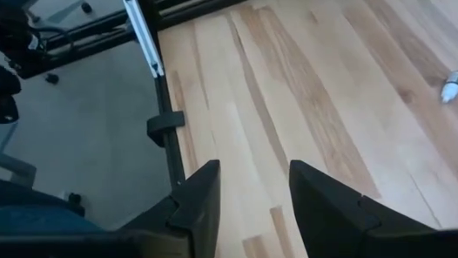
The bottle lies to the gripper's right.
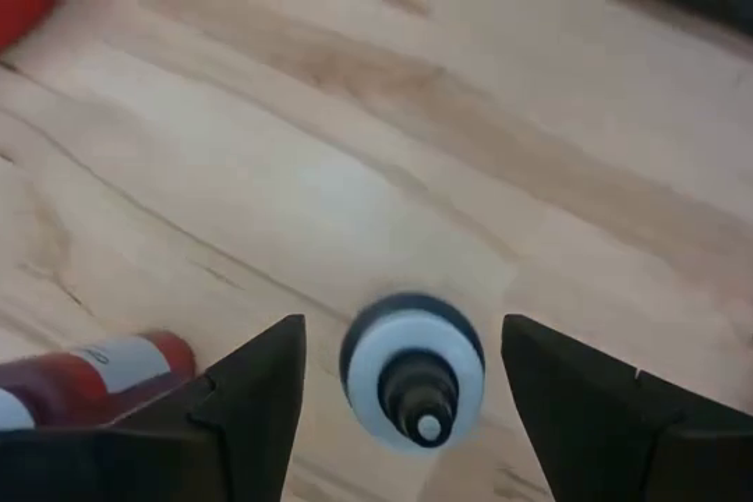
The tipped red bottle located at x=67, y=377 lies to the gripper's left.
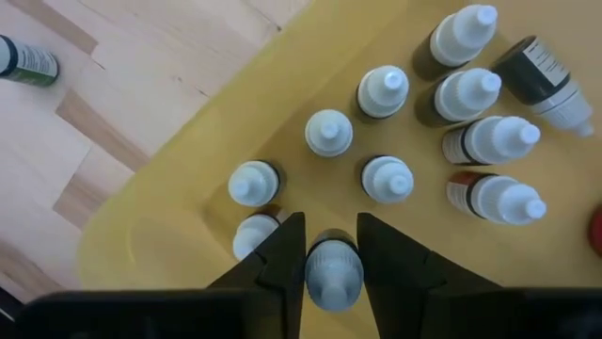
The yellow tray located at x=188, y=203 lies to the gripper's left.
